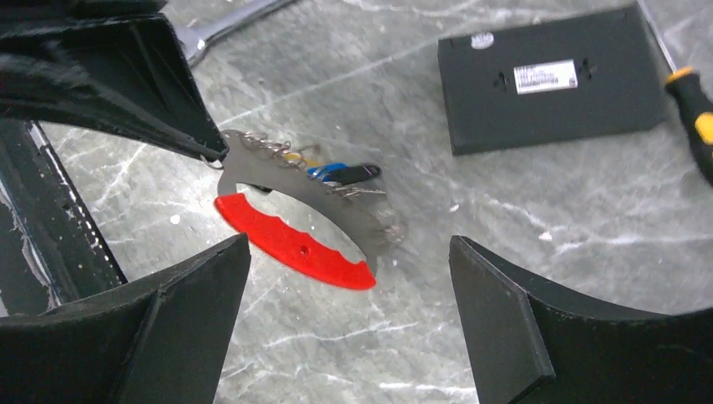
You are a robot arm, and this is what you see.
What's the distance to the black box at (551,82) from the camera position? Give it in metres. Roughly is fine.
0.29 m

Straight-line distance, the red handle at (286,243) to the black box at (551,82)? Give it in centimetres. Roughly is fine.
24 cm

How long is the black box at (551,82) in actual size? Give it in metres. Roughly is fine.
0.16 m

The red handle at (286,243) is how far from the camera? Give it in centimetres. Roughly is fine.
22 cm

